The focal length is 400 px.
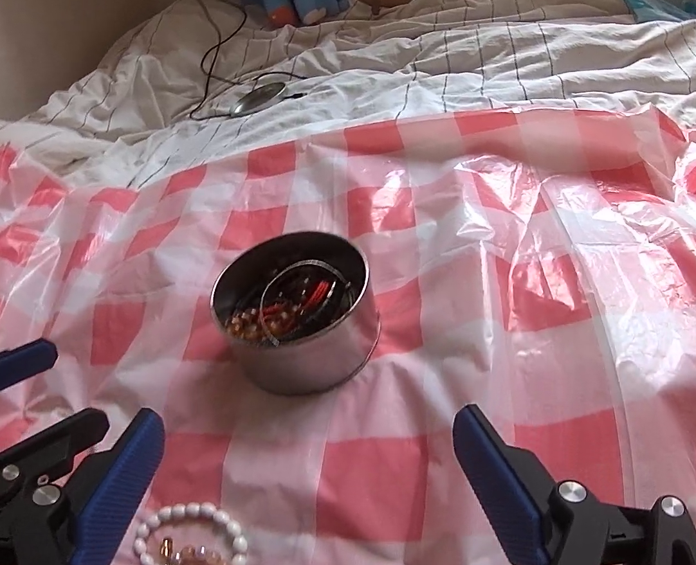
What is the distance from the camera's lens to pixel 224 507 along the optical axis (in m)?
0.184

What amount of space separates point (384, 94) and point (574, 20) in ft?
1.466

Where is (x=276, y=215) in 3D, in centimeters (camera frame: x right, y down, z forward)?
(-6.4, -6.1, 35.2)

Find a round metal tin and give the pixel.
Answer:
(301, 327)

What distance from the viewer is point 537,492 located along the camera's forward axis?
0.073m

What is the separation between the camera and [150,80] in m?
0.638

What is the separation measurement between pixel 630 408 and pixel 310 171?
1.108 feet

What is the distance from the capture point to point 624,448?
141 millimetres

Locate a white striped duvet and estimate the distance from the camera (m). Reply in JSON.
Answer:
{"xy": [500, 57], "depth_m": 0.508}

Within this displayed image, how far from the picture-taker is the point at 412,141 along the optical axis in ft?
1.185

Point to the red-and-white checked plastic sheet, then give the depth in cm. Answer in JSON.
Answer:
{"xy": [597, 391], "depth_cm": 16.6}

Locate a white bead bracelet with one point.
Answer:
[192, 549]

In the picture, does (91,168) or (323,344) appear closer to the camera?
(323,344)

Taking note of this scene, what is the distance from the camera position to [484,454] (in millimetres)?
94

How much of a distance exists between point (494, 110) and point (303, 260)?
23.2 cm

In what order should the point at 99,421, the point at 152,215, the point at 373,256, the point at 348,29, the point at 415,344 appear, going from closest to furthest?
the point at 99,421, the point at 415,344, the point at 373,256, the point at 152,215, the point at 348,29

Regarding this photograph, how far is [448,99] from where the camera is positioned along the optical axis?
0.447 meters

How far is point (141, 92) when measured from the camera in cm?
63.2

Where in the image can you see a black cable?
[208,64]

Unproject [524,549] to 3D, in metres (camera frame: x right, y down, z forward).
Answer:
(0.040, 0.056, 0.065)

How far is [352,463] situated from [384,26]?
0.755m

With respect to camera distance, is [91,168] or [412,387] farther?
[91,168]
